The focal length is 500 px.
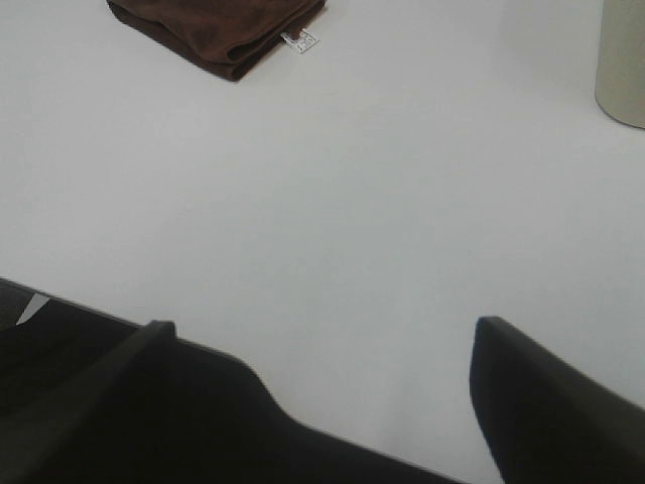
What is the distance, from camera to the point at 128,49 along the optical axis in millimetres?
481

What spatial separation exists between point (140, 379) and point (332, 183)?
0.316 meters

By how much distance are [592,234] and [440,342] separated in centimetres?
14.3

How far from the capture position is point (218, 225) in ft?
1.277

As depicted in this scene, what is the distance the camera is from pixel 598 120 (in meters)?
0.424

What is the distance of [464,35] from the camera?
1.564ft

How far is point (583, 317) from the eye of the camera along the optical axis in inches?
13.55

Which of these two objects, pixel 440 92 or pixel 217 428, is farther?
pixel 440 92

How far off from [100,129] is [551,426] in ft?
1.431

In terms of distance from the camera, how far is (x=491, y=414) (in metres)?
0.110

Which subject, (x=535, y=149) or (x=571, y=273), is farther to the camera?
(x=535, y=149)

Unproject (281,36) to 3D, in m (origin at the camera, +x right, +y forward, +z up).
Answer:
(-0.039, 0.481, 0.178)

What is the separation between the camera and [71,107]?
0.450m

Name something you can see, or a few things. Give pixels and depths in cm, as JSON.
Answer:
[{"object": "bin", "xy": [624, 72], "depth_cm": 38.9}, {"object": "towel", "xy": [217, 28], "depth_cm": 48.3}]

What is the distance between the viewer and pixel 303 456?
0.307 meters

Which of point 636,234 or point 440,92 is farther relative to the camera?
point 440,92

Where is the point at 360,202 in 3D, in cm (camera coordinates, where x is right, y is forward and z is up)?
(2.9, 39.4, 1.7)

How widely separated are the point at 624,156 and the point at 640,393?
18.6 cm
